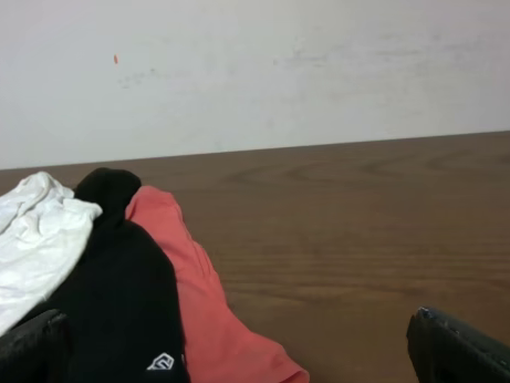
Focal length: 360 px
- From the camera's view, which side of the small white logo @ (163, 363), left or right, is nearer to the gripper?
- Right
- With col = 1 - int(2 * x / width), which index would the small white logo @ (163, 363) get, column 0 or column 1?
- Column 1
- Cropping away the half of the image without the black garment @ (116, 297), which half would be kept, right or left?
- Left
